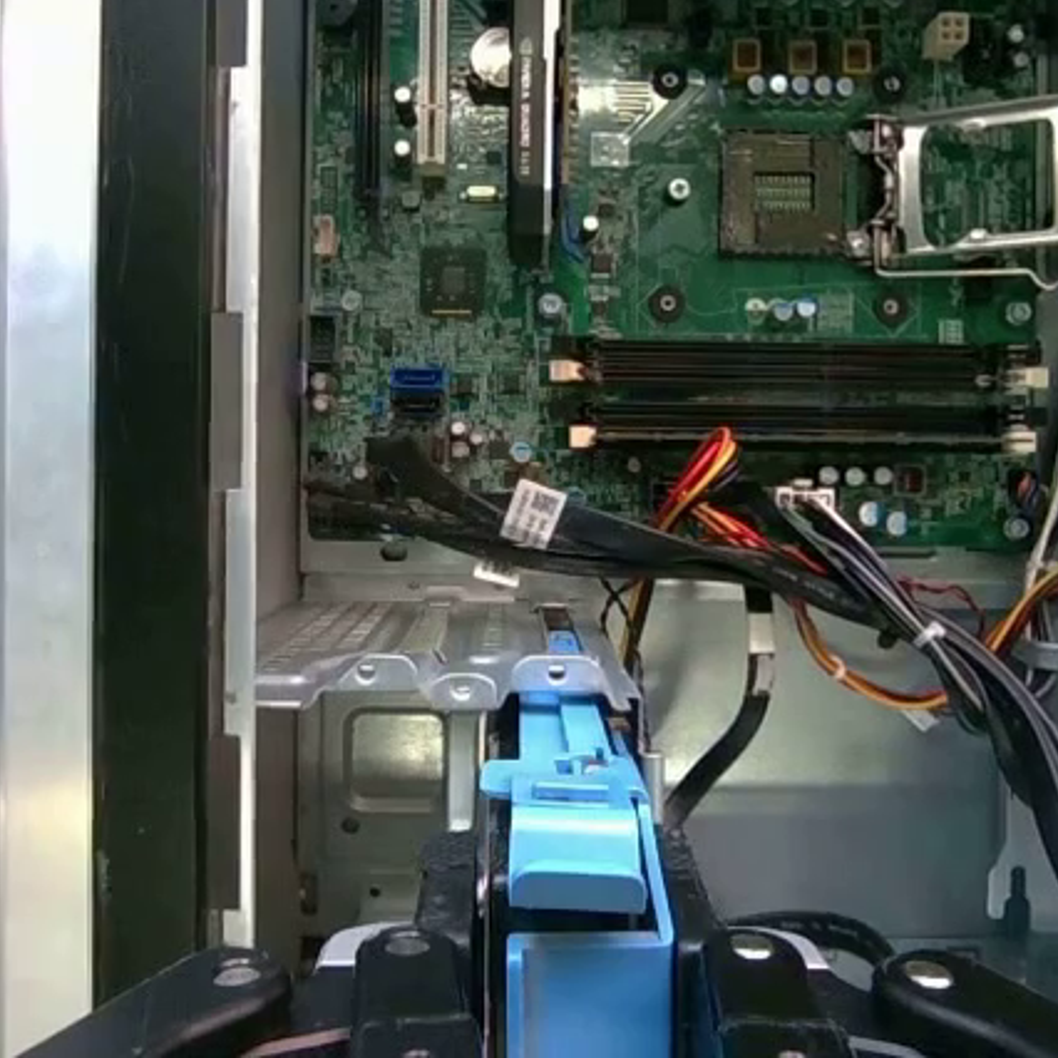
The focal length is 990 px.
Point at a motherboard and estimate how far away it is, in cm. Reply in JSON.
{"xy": [612, 90], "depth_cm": 32.8}
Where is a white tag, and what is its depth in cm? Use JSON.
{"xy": [535, 512], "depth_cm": 25.6}
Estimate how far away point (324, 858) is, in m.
0.339
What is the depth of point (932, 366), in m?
0.322
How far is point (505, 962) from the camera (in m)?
0.122
